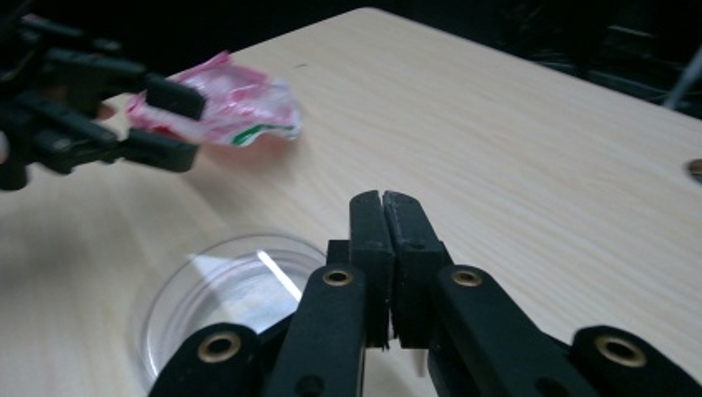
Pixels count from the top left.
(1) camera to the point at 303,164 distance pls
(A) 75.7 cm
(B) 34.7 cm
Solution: (B)
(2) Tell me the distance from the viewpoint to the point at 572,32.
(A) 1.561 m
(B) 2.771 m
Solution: (A)
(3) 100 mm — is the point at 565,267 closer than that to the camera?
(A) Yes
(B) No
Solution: (B)
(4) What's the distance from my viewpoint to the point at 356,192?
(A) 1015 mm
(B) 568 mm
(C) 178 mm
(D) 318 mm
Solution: (D)
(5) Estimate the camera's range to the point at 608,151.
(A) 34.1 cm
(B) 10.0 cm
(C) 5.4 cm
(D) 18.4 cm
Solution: (A)
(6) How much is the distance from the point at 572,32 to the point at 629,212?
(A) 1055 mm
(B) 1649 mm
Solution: (B)
